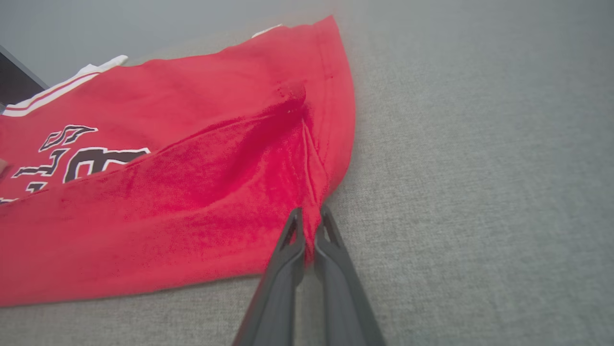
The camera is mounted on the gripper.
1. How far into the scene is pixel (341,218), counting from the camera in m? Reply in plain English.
0.115 metres.
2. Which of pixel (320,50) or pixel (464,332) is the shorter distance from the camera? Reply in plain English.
The closer one is pixel (464,332).
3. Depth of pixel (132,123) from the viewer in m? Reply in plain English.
The depth is 0.183 metres.
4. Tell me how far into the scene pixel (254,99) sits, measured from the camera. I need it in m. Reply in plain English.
Estimated at 0.169 metres.
